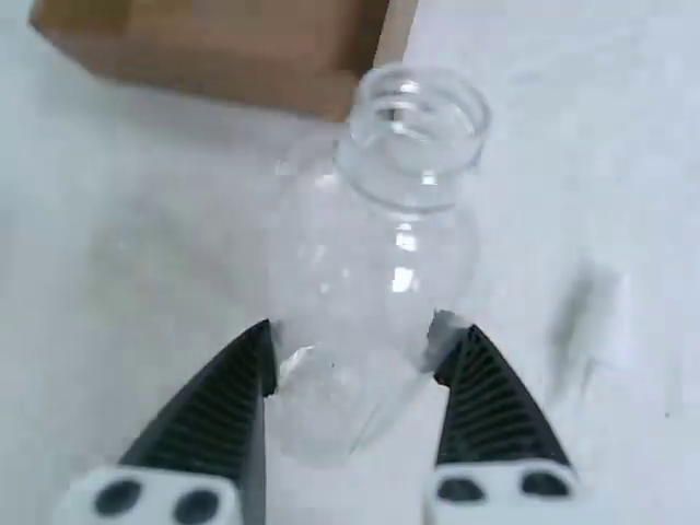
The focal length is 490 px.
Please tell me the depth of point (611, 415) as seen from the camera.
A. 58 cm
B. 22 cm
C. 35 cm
B
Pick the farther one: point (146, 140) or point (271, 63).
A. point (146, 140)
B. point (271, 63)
A
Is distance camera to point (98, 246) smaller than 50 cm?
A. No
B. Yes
B
